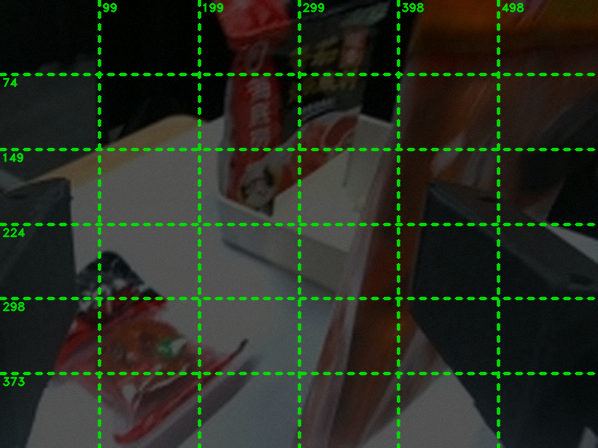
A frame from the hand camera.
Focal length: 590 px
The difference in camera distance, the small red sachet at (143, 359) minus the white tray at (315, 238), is -8.6 centimeters.
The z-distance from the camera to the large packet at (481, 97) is 18.3 centimeters.
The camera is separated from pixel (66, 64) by 268.7 centimeters.
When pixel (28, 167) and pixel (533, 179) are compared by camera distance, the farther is pixel (28, 167).
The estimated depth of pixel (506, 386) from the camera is 8.8 centimeters.
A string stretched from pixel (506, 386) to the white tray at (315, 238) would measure 36.7 centimeters.
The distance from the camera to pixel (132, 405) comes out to 34.2 centimeters.
